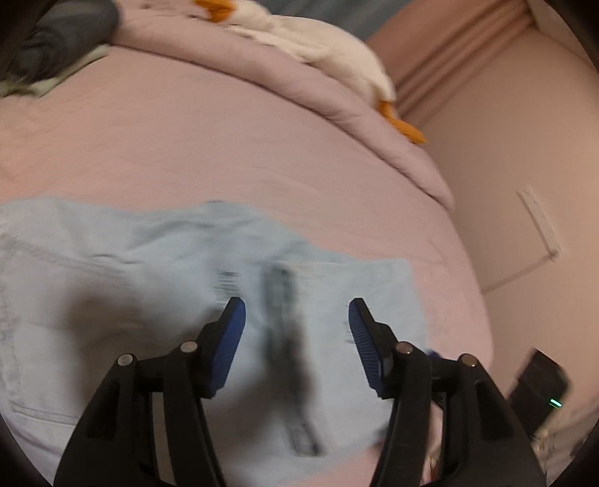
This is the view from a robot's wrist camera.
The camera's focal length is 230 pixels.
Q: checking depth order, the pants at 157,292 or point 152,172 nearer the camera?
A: The pants at 157,292.
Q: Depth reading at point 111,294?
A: 4.1 inches.
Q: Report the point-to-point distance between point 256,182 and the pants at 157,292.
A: 6.4 inches.
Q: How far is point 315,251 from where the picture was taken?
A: 9.4 inches.
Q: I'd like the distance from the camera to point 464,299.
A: 19.1 inches.
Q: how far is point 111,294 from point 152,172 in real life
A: 4.6 inches.
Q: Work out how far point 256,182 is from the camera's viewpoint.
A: 9.7 inches.
